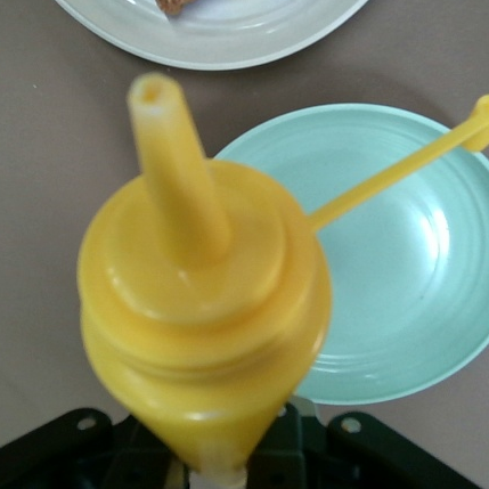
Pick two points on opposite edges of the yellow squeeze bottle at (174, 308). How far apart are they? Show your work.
Real size ~ 5.8 cm
Endpoints: (122, 402), (253, 170)
Size in the image = sqrt((253 - 122)**2 + (402 - 170)**2) = 266 px
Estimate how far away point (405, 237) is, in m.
0.264
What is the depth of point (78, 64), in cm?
24.2
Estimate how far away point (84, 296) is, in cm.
8.9
